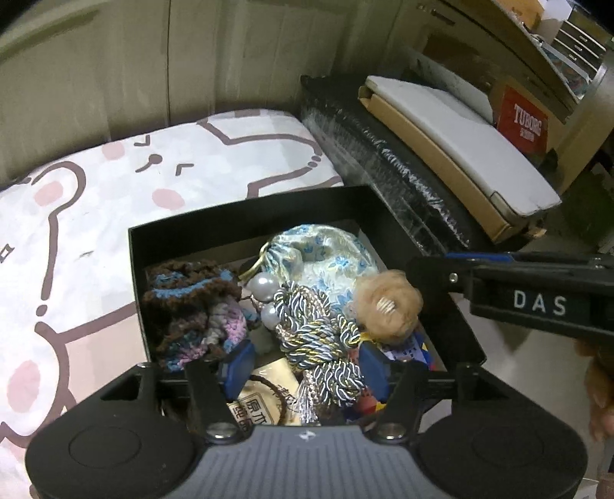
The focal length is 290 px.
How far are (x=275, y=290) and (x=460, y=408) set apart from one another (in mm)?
133

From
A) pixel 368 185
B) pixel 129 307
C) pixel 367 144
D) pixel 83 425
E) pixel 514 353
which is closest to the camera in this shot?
pixel 83 425

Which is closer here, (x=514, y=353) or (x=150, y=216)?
(x=150, y=216)

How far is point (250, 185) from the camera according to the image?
29.8 cm

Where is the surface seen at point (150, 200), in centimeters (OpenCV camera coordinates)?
(-16.3, -8.4, 25.7)

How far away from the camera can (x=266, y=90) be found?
366mm

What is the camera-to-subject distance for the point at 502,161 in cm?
24.5

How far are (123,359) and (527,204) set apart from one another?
374mm

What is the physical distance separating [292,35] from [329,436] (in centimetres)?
45.3

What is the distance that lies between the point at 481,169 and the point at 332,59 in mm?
313

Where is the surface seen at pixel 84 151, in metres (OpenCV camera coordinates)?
(-0.299, -0.175, 0.267)

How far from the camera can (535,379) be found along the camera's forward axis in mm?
455

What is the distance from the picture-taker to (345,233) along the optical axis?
0.787ft

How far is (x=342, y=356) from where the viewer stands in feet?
0.536

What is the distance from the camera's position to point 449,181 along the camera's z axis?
0.793 feet

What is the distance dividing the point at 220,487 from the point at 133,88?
1.383 feet

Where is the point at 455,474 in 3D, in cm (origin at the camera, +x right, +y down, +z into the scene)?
(2.9, 3.8, 4.2)

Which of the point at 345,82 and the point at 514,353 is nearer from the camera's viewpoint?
the point at 345,82

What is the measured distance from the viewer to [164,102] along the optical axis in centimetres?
30.4

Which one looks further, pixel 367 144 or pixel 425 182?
pixel 367 144

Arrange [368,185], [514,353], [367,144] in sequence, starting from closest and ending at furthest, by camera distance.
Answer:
1. [368,185]
2. [367,144]
3. [514,353]

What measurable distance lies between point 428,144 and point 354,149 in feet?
0.303

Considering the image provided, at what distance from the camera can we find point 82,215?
0.228 meters
